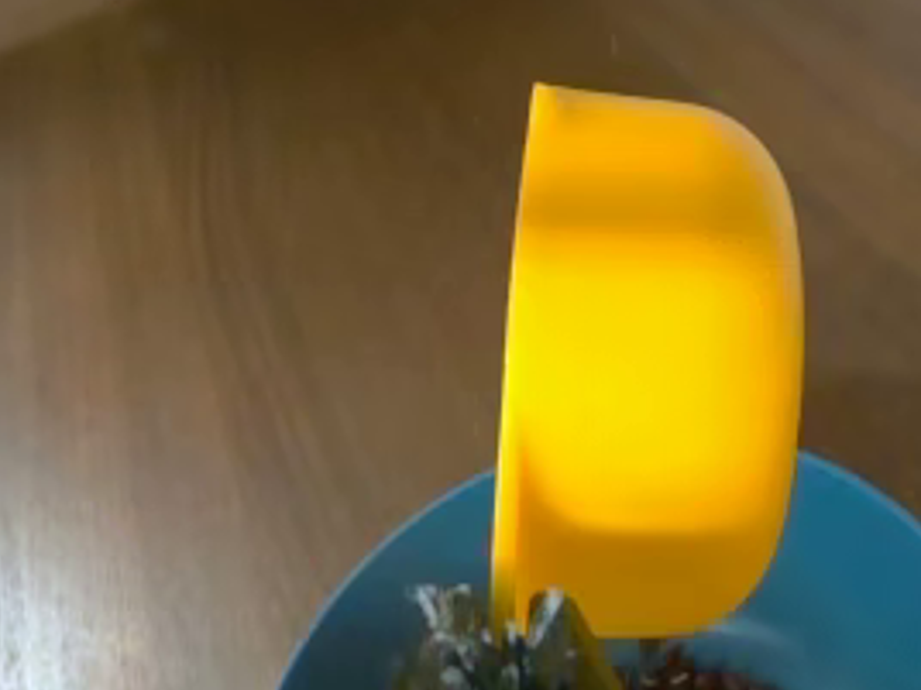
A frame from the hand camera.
Compare the depth of the bowl at (860, 629) and the yellow scoop at (654, 303). Which is farther?

The more distant is the bowl.

What's the yellow scoop at (654, 303)'s width?

Around 3.0 cm across.

Estimate the actual length of the yellow scoop at (654, 303).

It measures roughly 5.6 cm.

